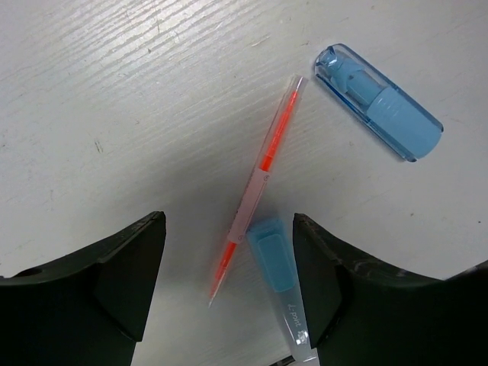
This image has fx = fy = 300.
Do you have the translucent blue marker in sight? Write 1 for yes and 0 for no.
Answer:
1
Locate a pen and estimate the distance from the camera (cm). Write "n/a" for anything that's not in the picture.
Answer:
276,274, 18.5 cm
